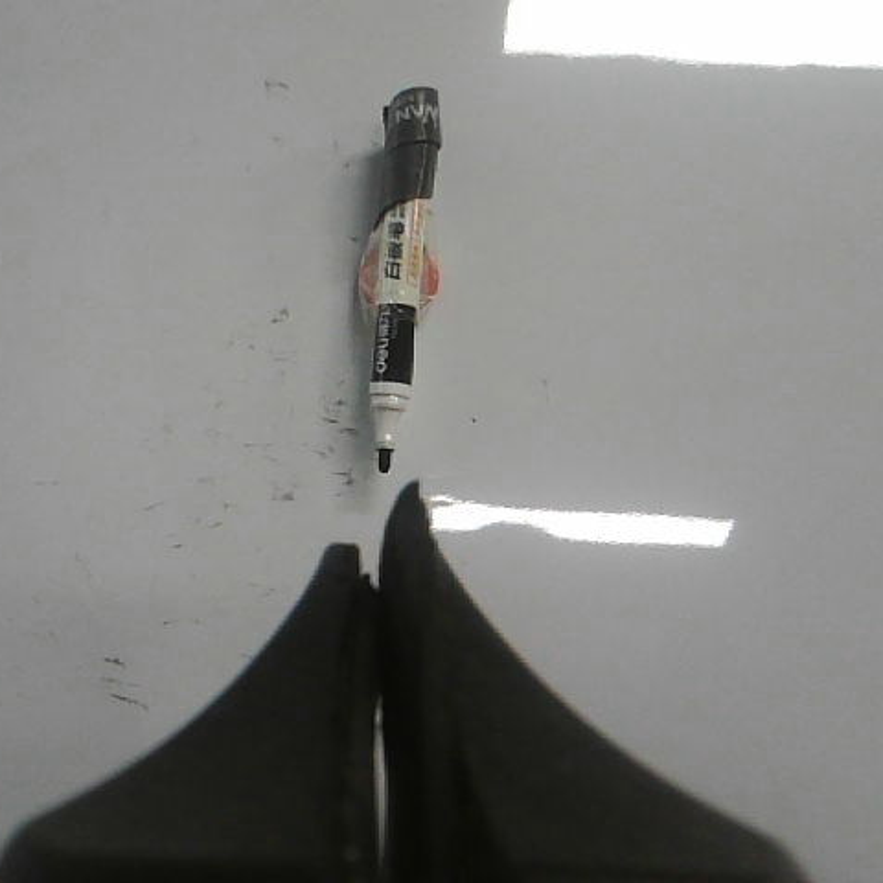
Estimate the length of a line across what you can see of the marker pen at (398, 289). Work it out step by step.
Real span ≈ 12.5 cm
Endpoints: (397, 440), (401, 93)
Apparent span = √((401 - 397)² + (440 - 93)²) = 347 px
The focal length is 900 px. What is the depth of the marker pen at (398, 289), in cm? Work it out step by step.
Depth = focal length · real span / apparent span = 900 · 12.5 / 347 = 32.4 cm
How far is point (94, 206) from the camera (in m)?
0.343
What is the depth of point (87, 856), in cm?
5.2
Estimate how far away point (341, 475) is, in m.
0.329
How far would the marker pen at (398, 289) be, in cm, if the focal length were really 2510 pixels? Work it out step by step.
Depth = focal length · real span / apparent span = 2510 · 12.5 / 347 = 90.4 cm
